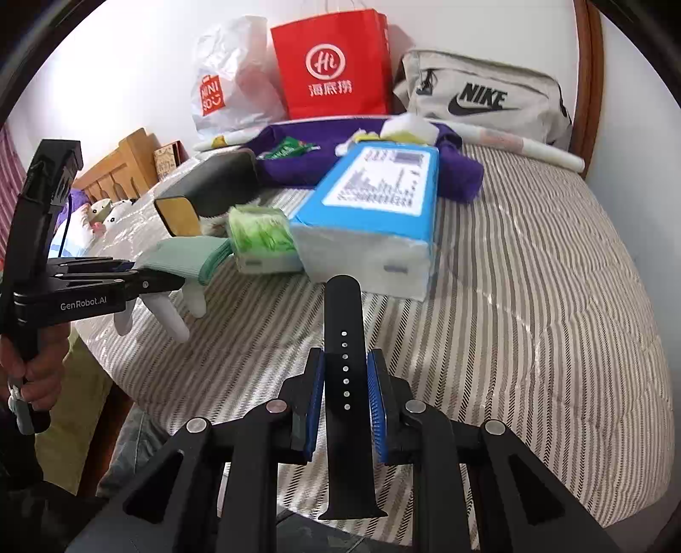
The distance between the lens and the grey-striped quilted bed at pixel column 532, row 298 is 170 millimetres.
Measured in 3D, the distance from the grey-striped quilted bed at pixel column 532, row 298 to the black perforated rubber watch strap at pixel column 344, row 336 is 155 millimetres.
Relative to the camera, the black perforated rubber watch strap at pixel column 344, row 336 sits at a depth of 130 millimetres.
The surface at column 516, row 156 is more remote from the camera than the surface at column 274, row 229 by 171 millimetres.
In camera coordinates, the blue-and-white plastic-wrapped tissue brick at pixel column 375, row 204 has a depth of 159 millimetres.
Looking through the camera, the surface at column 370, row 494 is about 80 millimetres away.
